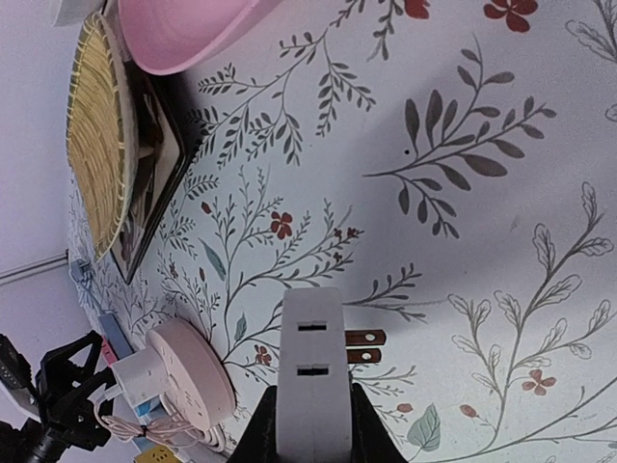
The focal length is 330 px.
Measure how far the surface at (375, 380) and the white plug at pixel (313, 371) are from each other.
3.2 in
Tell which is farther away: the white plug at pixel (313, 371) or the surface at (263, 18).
the surface at (263, 18)
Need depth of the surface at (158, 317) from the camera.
11.9 in
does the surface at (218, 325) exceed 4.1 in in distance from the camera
yes
